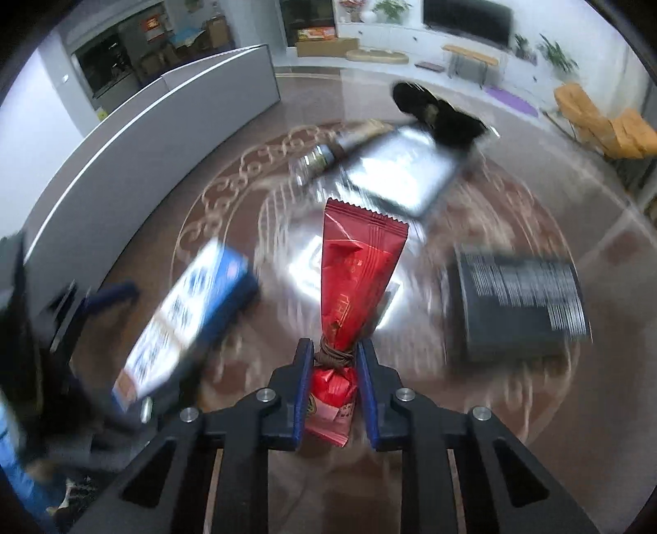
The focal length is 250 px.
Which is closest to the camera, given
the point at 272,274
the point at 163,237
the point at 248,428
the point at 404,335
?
the point at 248,428

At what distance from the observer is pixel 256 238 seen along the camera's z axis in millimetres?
180

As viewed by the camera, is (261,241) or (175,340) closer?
(175,340)

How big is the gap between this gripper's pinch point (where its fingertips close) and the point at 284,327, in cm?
3.6

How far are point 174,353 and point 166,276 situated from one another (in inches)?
3.24

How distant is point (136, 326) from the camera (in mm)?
156

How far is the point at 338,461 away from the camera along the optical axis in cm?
11.9

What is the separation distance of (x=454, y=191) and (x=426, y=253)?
0.248 feet

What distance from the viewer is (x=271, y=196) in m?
0.199

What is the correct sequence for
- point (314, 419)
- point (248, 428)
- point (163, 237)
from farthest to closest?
point (163, 237), point (314, 419), point (248, 428)

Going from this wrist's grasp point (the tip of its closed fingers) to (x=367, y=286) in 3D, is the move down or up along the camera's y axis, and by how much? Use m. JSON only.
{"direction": "up", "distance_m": 0.034}

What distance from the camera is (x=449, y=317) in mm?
141

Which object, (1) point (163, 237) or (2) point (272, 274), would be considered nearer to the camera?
(2) point (272, 274)

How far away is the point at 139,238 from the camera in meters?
0.201

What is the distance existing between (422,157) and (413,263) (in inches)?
4.23

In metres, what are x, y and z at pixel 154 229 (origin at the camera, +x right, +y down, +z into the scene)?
(-0.176, -0.051, 0.202)

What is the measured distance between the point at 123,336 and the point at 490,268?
26.8 centimetres

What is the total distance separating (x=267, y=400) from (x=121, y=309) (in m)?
0.189

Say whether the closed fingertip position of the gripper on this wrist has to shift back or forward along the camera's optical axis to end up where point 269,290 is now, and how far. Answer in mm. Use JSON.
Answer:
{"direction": "forward", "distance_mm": 30}

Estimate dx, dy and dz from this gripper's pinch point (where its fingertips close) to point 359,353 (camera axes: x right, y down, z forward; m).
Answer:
(0.011, -0.005, -0.023)

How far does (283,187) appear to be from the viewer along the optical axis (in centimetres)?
20.2

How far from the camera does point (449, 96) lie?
30.8 centimetres

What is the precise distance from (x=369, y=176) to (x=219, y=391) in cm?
18.7

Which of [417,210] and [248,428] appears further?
[417,210]

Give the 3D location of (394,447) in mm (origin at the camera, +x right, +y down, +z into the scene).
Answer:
(18, 49, 62)

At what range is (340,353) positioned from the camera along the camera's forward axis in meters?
0.114

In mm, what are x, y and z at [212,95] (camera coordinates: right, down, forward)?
(-136, -210, 206)
